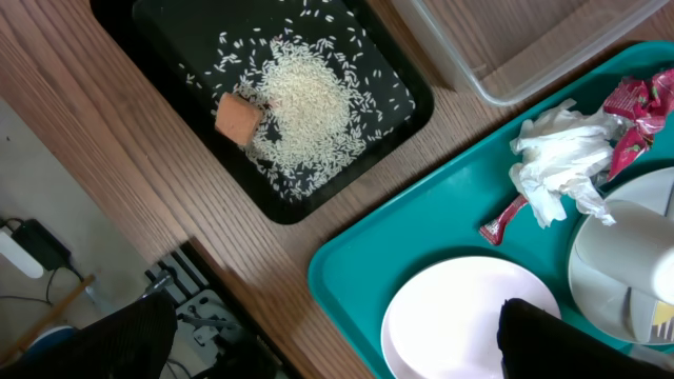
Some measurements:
[request] Would the cup appear on the left or right if this photo were shown unmirrored?
[A] left
[B] right
[reply] B
[request] If this photo were rotated a quarter turn clockwise, which part would the white plate at x=443, y=312 end up in, bottom or top?
[A] bottom
[B] top
[reply] A
[request] Is the cup closer to the image's right edge than to its left edge?
[A] no
[B] yes
[reply] B
